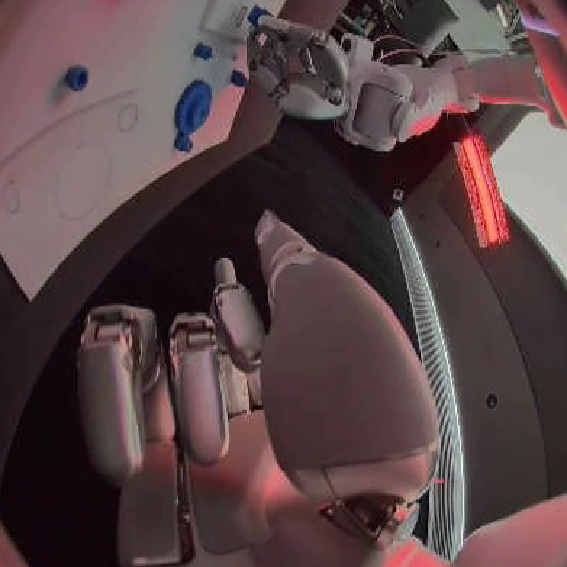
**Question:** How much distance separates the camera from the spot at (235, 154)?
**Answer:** 18.7 in.

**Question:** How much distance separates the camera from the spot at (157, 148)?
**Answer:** 7.5 in.

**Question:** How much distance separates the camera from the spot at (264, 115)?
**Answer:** 19.2 in.

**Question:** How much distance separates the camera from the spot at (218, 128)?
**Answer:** 12.1 in.

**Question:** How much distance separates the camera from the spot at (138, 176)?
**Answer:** 7.3 in.

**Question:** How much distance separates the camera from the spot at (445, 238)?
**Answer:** 61.8 in.

